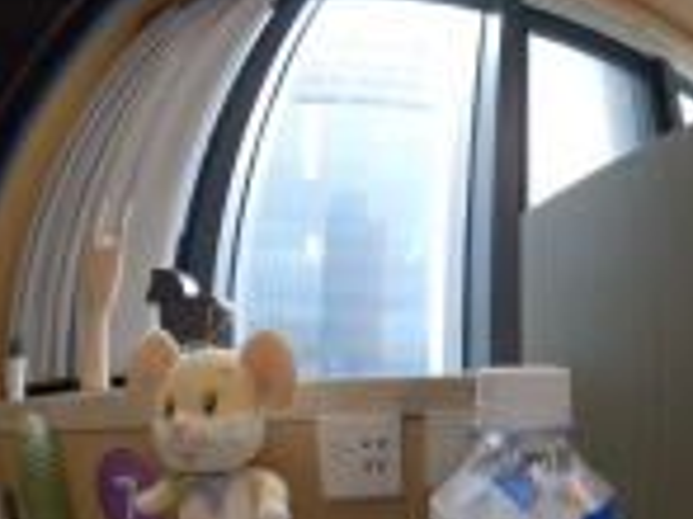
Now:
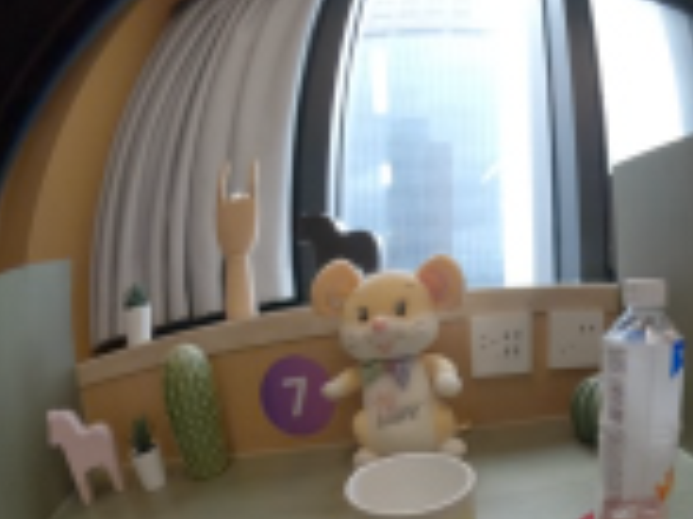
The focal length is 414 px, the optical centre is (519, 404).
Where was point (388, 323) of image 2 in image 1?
[190, 424]
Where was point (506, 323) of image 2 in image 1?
[367, 426]
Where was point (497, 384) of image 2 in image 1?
[357, 508]
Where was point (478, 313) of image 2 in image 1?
[328, 412]
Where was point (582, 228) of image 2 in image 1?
[494, 309]
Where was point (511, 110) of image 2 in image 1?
[428, 173]
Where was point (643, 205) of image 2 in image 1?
[557, 264]
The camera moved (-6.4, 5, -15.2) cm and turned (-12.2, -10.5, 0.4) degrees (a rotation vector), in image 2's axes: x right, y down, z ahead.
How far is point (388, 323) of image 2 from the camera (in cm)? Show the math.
In image 1: (190, 424)
Lens distortion: too large to triangulate
Estimated depth ≈ 43.9 cm
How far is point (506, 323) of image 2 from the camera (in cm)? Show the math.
In image 1: (367, 426)
Lens distortion: too large to triangulate
Estimated depth ≈ 57.8 cm
